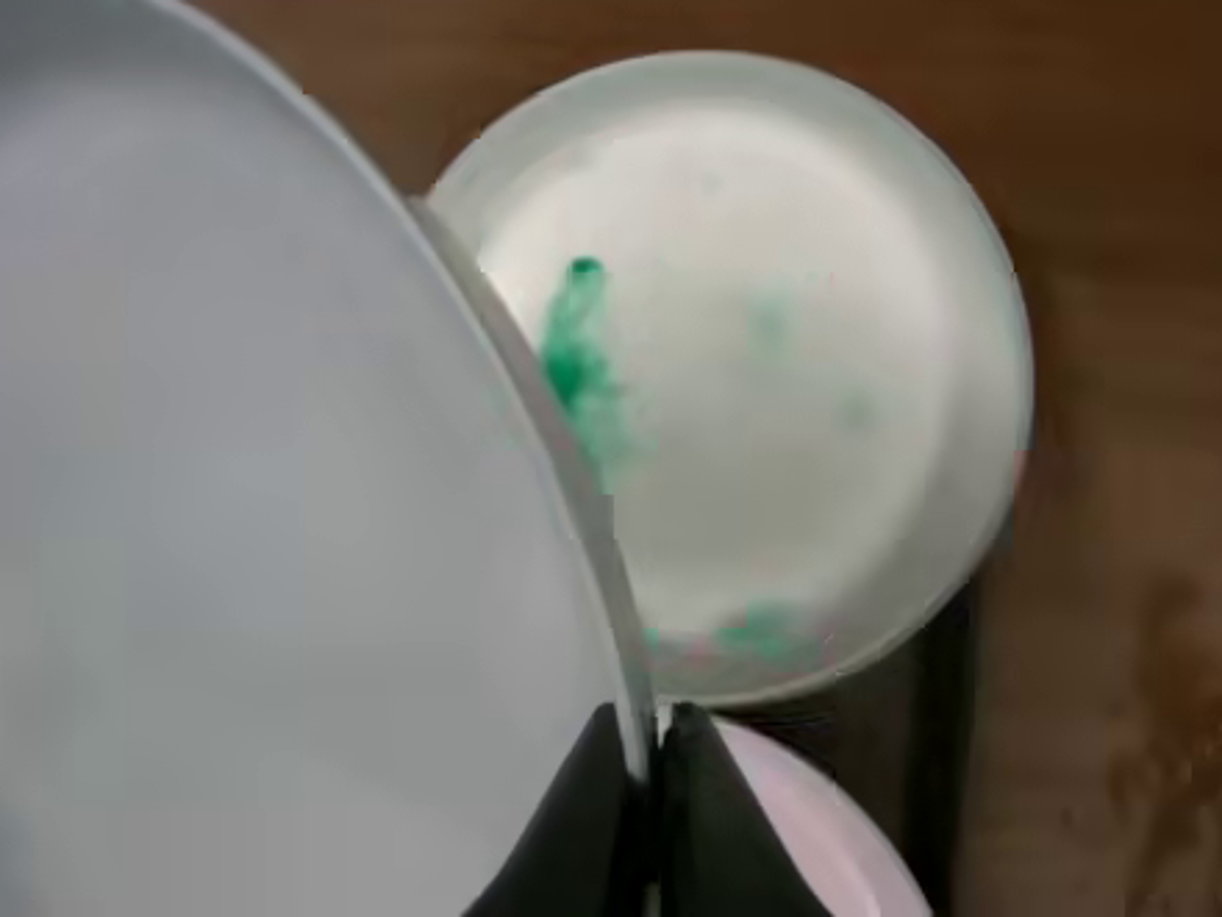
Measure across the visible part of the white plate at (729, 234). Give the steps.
Real span: about 17.8 cm
Edge pixels: (638, 59), (908, 633)
Span in the image = sqrt((908 - 638)^2 + (633 - 59)^2) = 634 px
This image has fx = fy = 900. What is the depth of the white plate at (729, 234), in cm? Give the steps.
Depth = focal length * real span / span in the image = 900 * 17.8 / 634 = 25.3 cm
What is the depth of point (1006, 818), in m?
0.269
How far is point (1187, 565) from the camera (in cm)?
27.6
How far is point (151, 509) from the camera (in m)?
0.134
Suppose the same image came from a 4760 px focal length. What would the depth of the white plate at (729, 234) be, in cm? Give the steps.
Depth = focal length * real span / span in the image = 4760 * 17.8 / 634 = 133.6 cm
